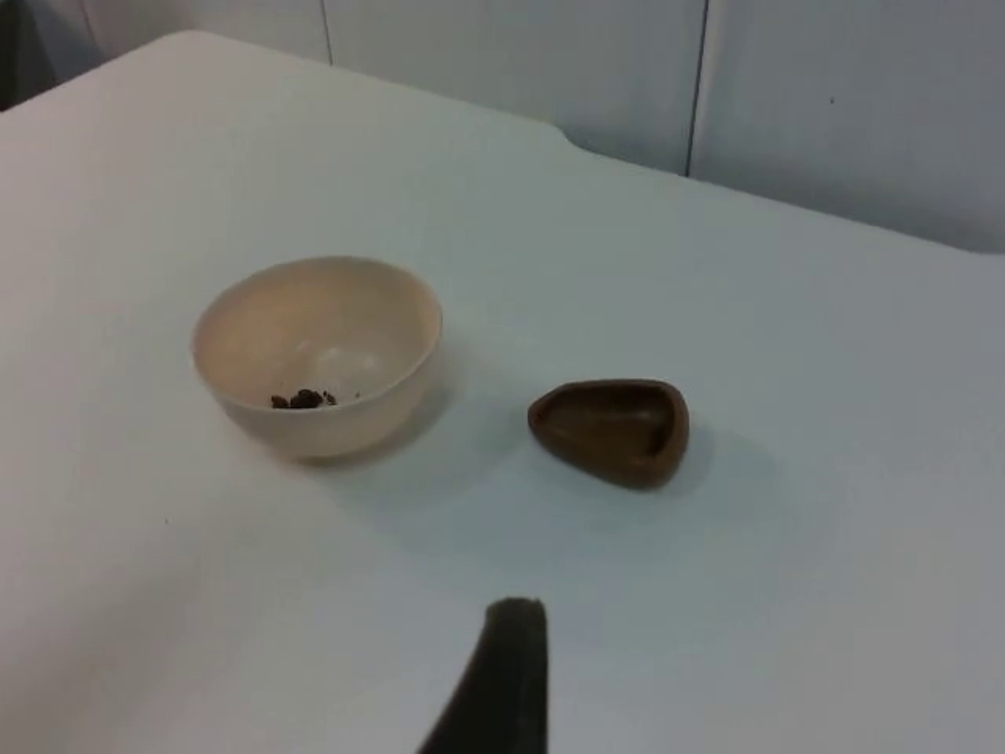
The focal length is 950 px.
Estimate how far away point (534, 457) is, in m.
0.57
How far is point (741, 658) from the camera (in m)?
0.47
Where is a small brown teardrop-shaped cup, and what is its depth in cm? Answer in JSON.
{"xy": [619, 431], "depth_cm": 57.4}
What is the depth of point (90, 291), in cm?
71.1
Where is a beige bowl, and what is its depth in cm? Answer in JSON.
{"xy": [343, 325], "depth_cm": 62.7}
